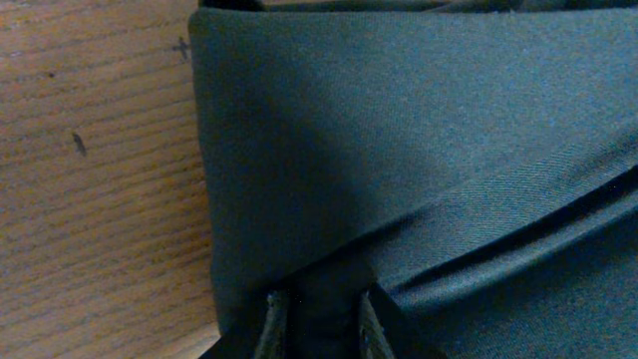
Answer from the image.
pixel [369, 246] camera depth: 9.3 cm.
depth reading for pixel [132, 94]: 8.8 cm.
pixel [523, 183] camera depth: 10.5 cm.
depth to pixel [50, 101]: 8.2 cm.
